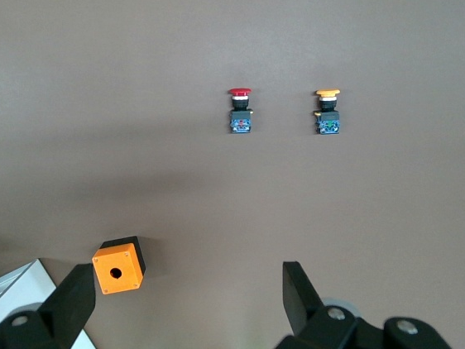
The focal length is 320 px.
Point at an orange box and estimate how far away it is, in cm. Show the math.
Location: (118, 262)
Opposite edges: (114, 240), (124, 290)
Span in the image = √((124 - 114)² + (290 - 240)²) = 51 px
True span ≈ 9.7 cm
Depth = focal length × true span / span in the image = 320 × 9.7 / 51 = 60.9 cm
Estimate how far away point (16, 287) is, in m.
0.56
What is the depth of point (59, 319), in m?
0.12
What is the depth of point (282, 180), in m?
0.61
